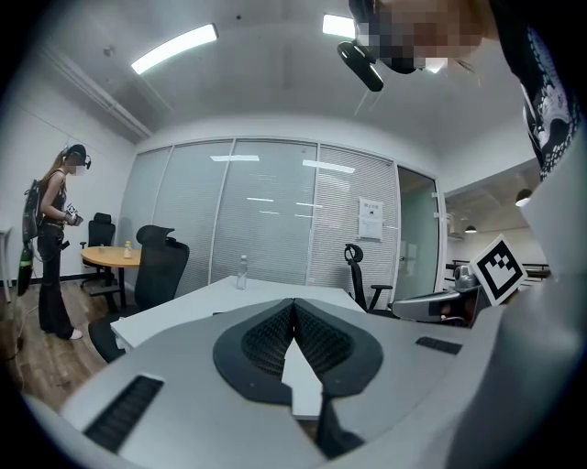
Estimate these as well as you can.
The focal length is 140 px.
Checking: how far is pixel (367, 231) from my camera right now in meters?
1.48 m
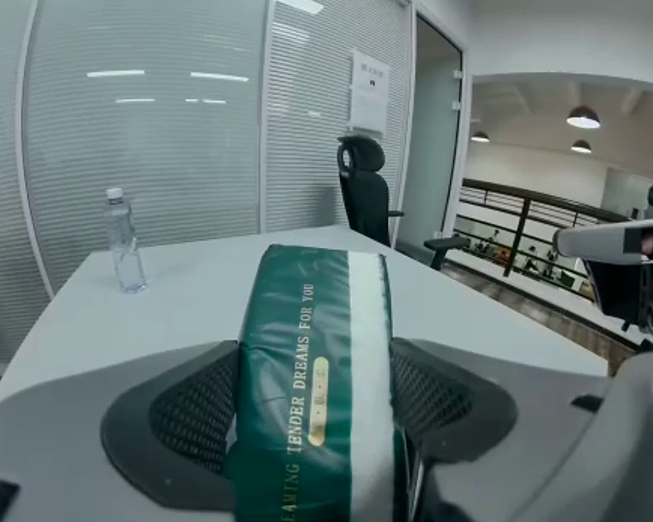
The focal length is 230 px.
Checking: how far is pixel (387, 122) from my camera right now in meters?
1.34 m
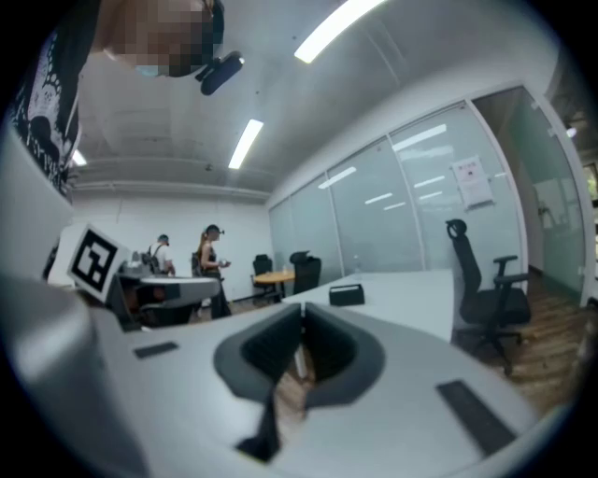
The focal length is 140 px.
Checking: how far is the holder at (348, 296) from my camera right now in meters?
0.74 m
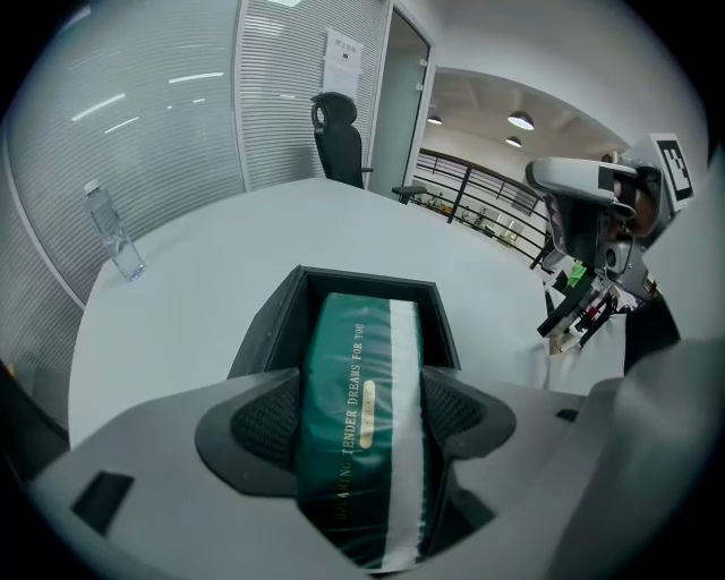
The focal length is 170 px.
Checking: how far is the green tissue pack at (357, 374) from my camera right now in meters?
0.08 m
